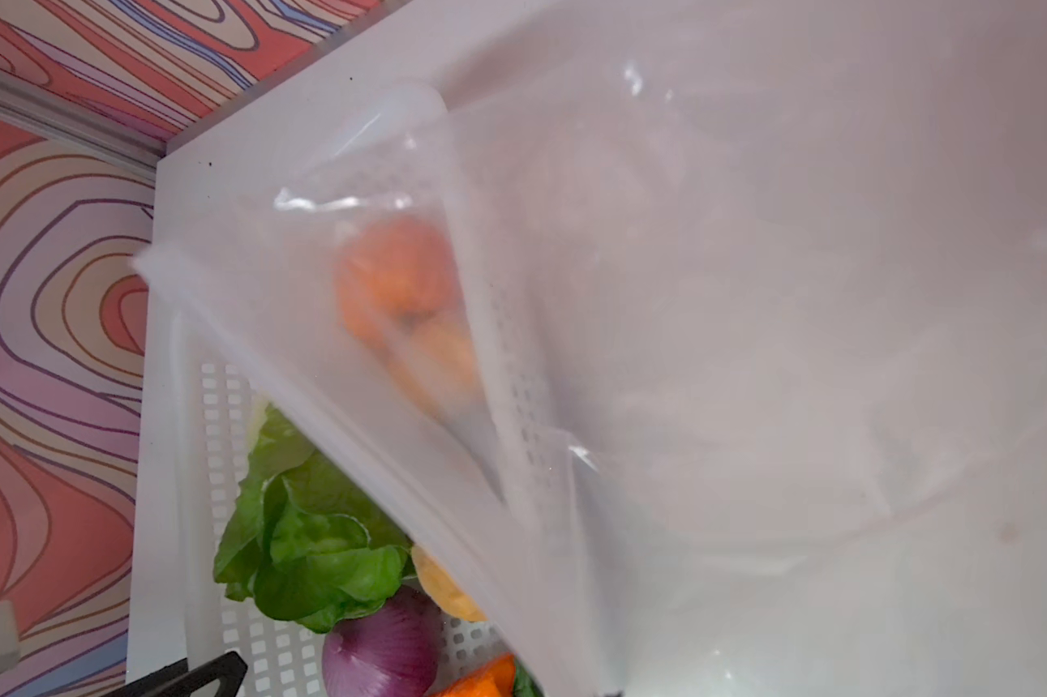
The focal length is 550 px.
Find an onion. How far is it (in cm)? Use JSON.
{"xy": [379, 651], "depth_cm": 30.6}
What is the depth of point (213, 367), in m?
0.357
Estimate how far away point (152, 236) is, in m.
0.637
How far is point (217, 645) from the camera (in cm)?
33.1
